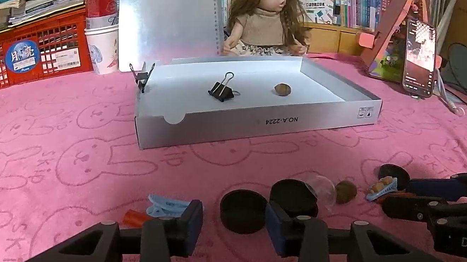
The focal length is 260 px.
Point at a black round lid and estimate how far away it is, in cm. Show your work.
Location: (243, 211)
Opposite edges: (239, 234), (245, 189)
Span in the image = √((245 − 239)² + (234 − 189)²) = 45 px
Real span ≈ 3.2 cm
Depth = focal length × real span ÷ span in the image = 260 × 3.2 ÷ 45 = 18.5 cm
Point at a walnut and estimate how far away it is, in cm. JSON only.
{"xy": [282, 89], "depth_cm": 37.1}
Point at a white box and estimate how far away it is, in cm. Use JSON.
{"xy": [255, 128], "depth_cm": 26.8}
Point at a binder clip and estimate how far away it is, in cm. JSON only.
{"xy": [220, 90], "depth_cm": 35.3}
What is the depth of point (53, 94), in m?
0.379
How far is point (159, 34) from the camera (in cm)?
48.6
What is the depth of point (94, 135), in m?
0.267
